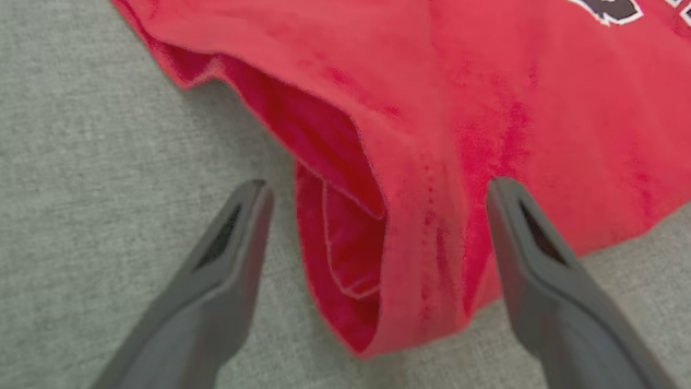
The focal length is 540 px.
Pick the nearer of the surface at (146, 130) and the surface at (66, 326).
surface at (66, 326)

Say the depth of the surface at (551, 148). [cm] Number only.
14.4

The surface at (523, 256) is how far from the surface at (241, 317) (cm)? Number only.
4.3

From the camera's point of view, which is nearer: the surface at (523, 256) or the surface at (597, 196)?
surface at (523, 256)

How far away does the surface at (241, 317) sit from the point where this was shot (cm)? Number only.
8.6

